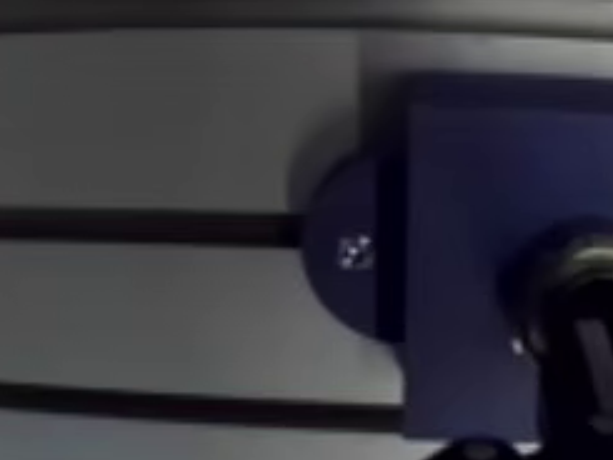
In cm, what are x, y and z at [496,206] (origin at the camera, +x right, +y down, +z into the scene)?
(3.6, -0.5, 17.8)

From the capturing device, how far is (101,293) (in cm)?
22.7

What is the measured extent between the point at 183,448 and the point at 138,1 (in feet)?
0.37

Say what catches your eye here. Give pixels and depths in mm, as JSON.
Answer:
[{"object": "blue housing", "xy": [484, 211], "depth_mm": 179}, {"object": "metal bearing", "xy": [559, 266], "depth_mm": 175}]

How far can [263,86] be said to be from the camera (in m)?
0.20

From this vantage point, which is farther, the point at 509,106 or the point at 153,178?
the point at 153,178

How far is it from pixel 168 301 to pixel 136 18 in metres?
0.07

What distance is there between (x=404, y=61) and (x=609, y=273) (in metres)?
0.06

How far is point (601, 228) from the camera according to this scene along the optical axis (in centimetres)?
17.5

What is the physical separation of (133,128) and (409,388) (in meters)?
0.08

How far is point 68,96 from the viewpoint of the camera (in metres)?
0.21

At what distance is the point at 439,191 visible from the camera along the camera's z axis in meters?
0.18

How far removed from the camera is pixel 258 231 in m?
0.22

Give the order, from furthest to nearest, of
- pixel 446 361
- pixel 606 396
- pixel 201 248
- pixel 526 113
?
pixel 201 248 > pixel 446 361 > pixel 526 113 > pixel 606 396

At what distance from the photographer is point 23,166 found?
215mm

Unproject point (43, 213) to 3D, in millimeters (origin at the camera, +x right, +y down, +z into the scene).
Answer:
(-63, -4, 226)

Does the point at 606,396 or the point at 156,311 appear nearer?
the point at 606,396

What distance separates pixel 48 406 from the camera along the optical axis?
0.811 ft
